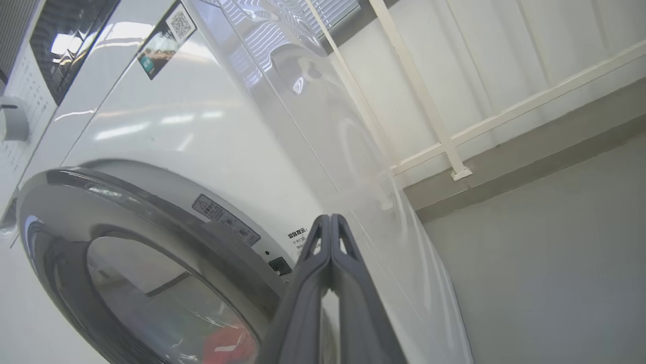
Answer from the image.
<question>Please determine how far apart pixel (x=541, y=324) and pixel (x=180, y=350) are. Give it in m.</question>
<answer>0.662 m.</answer>
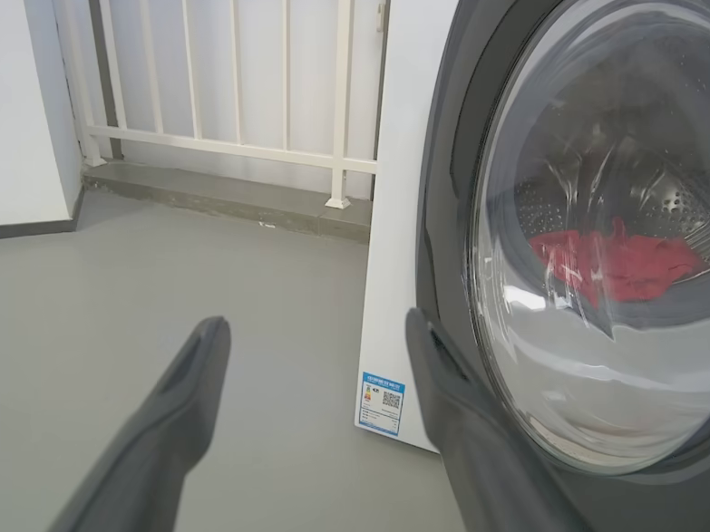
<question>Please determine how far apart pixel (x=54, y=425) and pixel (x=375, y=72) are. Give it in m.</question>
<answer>0.970 m.</answer>
